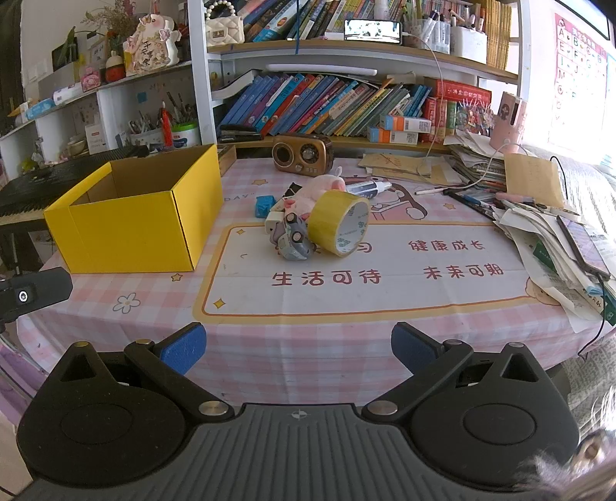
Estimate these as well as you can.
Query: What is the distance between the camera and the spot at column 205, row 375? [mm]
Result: around 325 mm
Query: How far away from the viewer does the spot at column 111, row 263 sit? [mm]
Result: around 352 mm
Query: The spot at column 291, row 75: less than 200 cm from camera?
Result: yes
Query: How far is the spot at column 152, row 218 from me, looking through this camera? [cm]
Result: around 31.4 cm
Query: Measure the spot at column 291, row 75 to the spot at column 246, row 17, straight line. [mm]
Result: around 226 mm
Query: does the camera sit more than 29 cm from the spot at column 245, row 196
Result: yes
